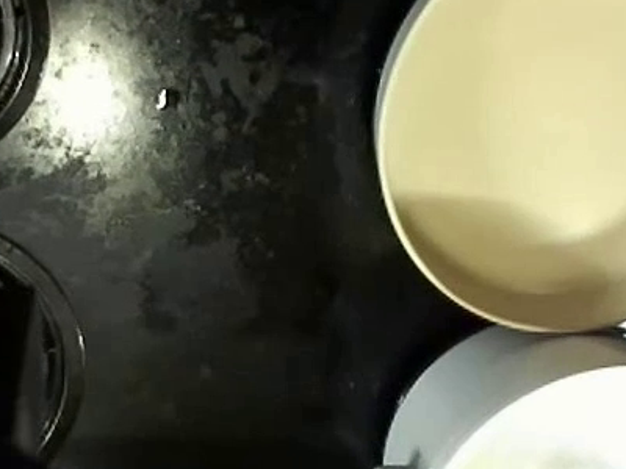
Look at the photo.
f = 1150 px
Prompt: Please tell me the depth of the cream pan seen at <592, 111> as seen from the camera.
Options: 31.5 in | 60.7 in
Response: 31.5 in

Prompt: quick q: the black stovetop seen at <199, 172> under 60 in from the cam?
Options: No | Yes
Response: Yes

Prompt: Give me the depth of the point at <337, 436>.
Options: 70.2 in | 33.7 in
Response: 33.7 in

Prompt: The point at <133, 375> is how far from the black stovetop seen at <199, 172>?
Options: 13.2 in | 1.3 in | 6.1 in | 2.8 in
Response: 6.1 in

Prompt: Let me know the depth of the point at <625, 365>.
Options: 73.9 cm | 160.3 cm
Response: 73.9 cm

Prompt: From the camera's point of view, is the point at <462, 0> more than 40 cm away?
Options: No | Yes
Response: Yes

